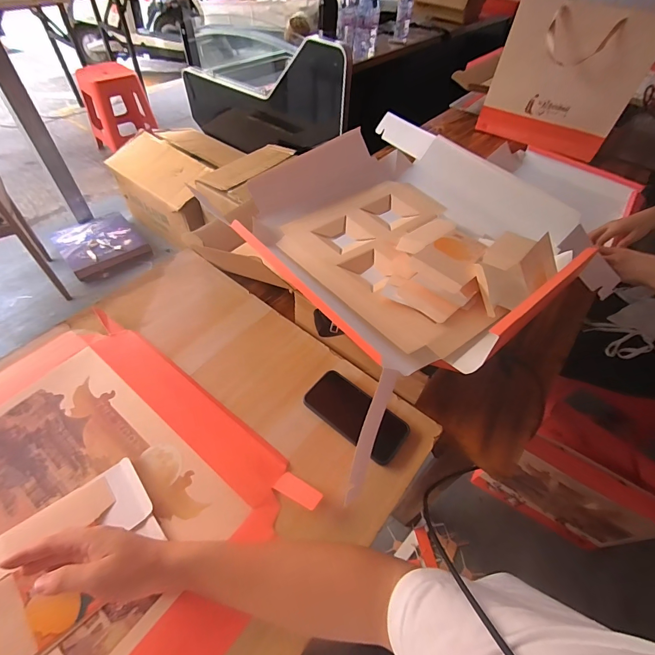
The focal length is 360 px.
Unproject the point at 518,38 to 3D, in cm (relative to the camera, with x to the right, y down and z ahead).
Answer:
(55.1, -83.6, 105.1)

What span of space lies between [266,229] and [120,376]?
0.343m

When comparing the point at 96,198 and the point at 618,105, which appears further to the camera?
the point at 96,198

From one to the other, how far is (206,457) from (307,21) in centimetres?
184.2

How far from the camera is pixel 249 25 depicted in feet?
5.852

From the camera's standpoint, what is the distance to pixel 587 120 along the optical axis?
1.126 metres

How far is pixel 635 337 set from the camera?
3.113 feet

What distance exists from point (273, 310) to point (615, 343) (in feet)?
3.077

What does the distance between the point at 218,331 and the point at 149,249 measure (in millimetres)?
1505

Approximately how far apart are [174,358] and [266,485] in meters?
0.259

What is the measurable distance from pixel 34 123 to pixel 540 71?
1956 millimetres

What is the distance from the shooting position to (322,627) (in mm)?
359

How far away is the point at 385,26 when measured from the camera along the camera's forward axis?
189.3cm

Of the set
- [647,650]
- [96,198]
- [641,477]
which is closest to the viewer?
[647,650]

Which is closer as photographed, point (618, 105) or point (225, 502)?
point (225, 502)

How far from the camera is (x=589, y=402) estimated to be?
48.15 inches

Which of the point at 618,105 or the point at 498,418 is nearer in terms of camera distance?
the point at 498,418

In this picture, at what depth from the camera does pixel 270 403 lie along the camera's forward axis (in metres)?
0.558

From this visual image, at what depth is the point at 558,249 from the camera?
26.77 inches

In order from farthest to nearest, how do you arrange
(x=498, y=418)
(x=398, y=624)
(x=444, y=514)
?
(x=444, y=514)
(x=498, y=418)
(x=398, y=624)

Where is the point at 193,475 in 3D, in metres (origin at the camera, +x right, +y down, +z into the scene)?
(-0.180, 0.199, 0.474)

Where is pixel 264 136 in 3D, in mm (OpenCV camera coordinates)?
(-352, -1049, 1992)

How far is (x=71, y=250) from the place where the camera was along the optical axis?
1741 mm
